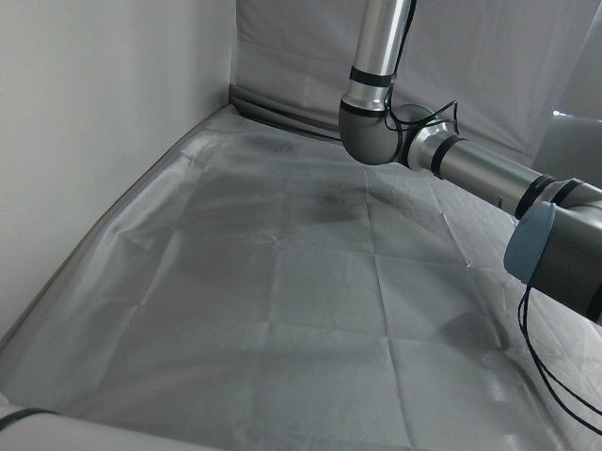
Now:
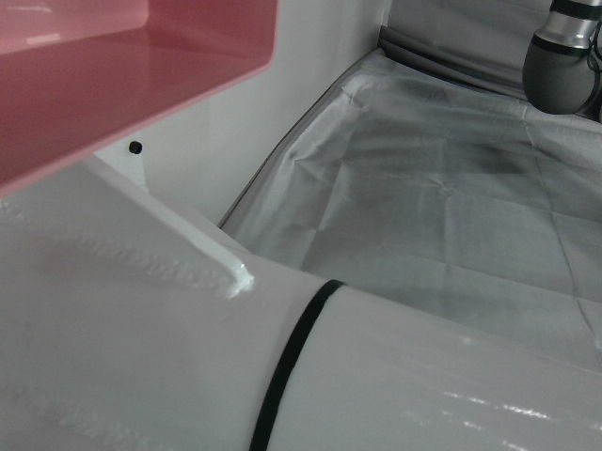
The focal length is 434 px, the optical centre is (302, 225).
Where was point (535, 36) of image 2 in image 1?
[342, 101]
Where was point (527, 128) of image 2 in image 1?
[363, 174]
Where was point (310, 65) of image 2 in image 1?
[133, 136]
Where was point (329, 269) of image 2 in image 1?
[148, 344]
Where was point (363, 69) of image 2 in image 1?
[207, 129]
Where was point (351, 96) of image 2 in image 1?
[191, 157]
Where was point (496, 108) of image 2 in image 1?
[337, 157]
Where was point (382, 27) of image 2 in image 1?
[230, 85]
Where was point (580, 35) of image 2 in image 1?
[377, 99]
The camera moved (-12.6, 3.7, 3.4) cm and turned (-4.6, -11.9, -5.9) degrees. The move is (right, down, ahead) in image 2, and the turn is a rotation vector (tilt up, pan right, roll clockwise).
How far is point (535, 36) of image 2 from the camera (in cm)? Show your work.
In image 1: (342, 101)
Lens distortion: small
Without the rotation = (342, 101) rotated by (4.6, 11.9, 5.9) degrees = (454, 66)
Parallax in x = 454 − 535 = -81 px
Pixels from centre = 454 − 302 = 152 px
Depth = (focal length × move right − pixels from centre × move ahead) ÷ parallax = (434 × (-12.6) − 152 × 3.4) ÷ (-81) = (-5468.4 − 516.8) ÷ (-81) = -5985.2 ÷ (-81) = 73.9 cm
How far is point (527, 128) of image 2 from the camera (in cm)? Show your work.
In image 1: (363, 174)
Lens distortion: small
Without the rotation = (363, 174) rotated by (4.6, 11.9, 5.9) degrees = (468, 146)
Parallax in x = 468 − 527 = -59 px
Pixels from centre = 468 − 302 = 166 px
Depth = (focal length × move right − pixels from centre × move ahead) ÷ parallax = (434 × (-12.6) − 166 × 3.4) ÷ (-59) = (-5468.4 − 564.4) ÷ (-59) = -6032.8 ÷ (-59) = 102.3 cm
